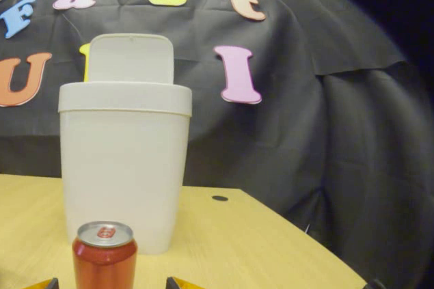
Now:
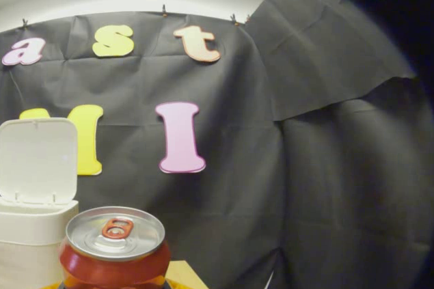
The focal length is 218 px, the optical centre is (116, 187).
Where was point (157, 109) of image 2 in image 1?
[215, 49]
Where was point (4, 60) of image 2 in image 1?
[55, 5]
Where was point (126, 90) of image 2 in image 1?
[183, 33]
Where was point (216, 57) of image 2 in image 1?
[262, 17]
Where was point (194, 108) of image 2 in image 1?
[248, 52]
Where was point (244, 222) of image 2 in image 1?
[292, 158]
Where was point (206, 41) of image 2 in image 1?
[251, 4]
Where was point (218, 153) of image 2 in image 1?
[269, 93]
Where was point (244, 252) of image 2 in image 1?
[291, 187]
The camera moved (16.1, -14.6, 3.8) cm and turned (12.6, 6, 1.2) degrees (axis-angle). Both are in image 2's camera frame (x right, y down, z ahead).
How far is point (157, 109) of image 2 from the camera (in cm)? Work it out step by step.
In image 1: (215, 49)
Lens distortion: too large to triangulate
Depth ≈ 77.3 cm
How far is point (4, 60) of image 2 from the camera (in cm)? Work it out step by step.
In image 1: (55, 5)
Lens distortion: too large to triangulate
Depth ≈ 84.1 cm
